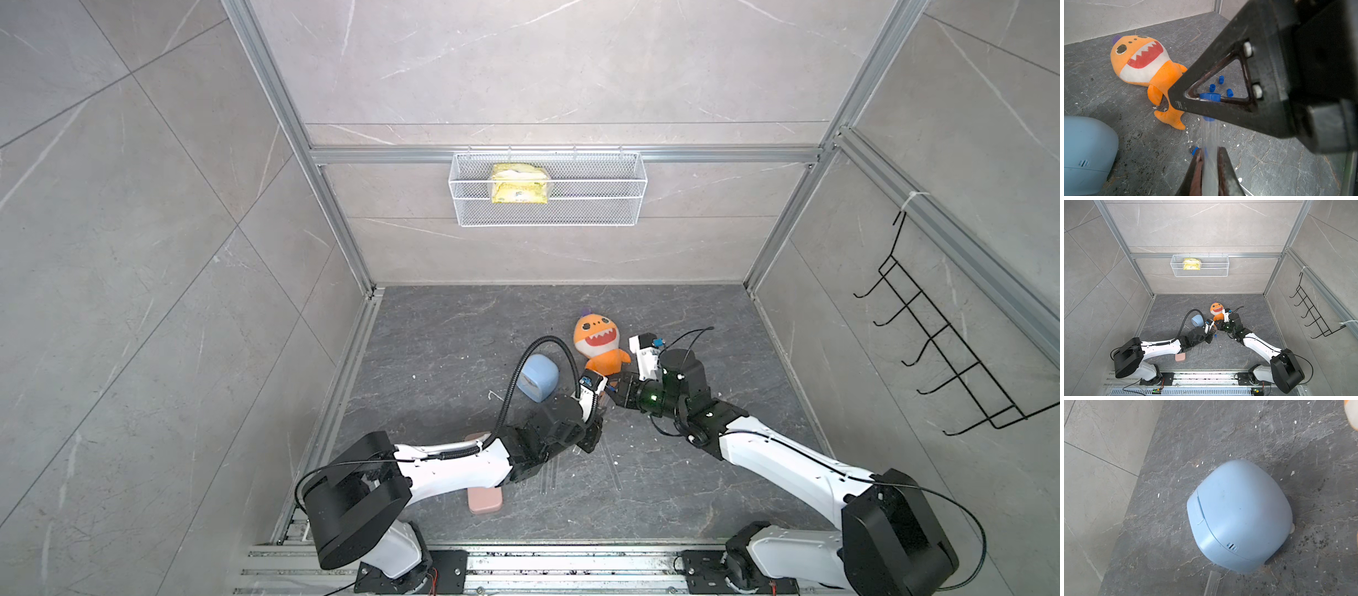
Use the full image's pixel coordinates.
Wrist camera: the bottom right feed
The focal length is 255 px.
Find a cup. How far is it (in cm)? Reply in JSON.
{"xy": [1238, 516], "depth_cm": 22.7}
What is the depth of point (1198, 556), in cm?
39.0
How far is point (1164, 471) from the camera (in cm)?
56.5
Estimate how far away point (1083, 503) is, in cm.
63.8
